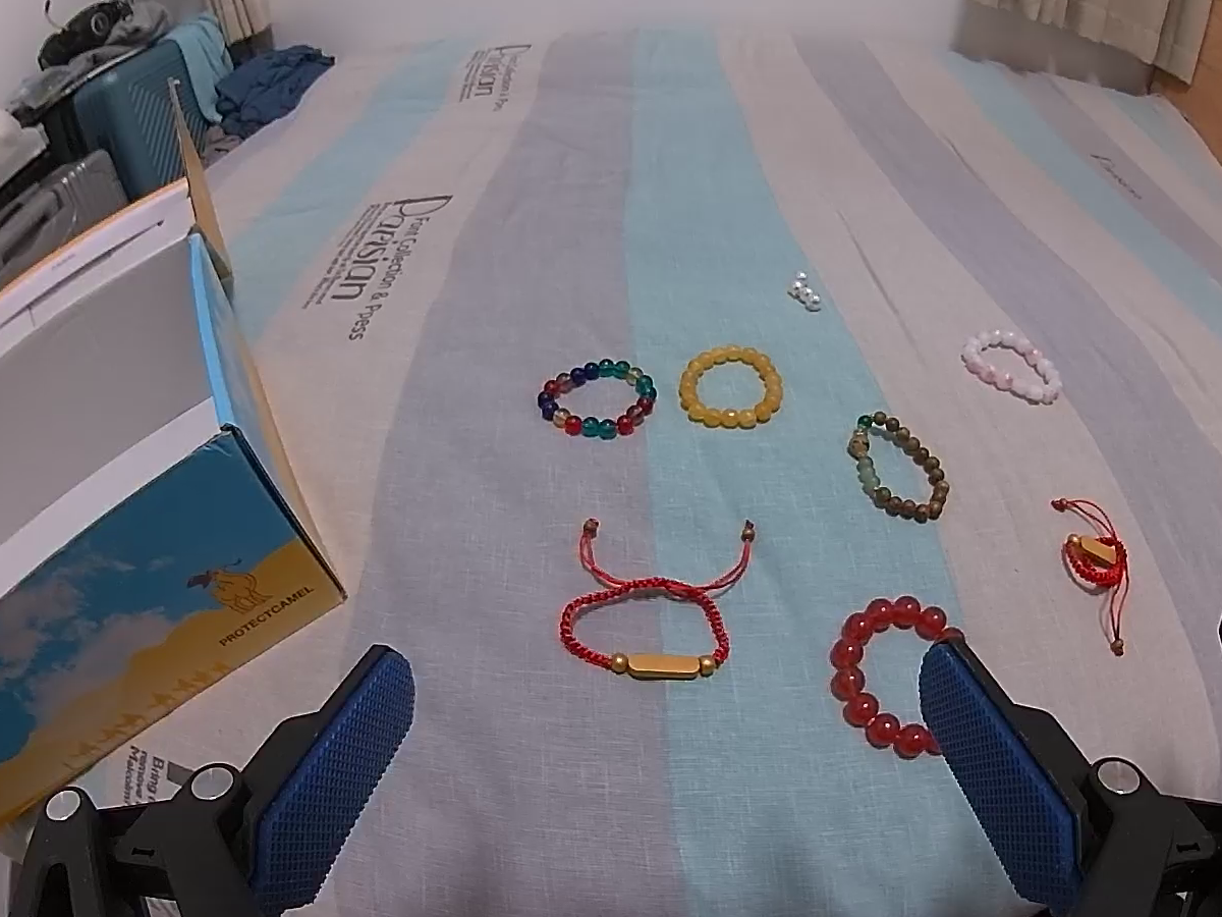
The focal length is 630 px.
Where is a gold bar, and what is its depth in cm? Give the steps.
Position in the image: (640, 664)
Edge pixels: (627, 667), (699, 667)
Size in the image = 699 - 627 = 72 px
Physical size ≈ 2.9 cm
Depth = focal length * physical size / size in the image = 630 * 2.9 / 72 = 25.4 cm
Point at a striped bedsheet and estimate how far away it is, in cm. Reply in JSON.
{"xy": [464, 222], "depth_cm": 52.3}
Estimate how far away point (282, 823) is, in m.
0.061
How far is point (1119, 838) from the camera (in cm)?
5.1
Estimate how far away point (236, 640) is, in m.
0.231
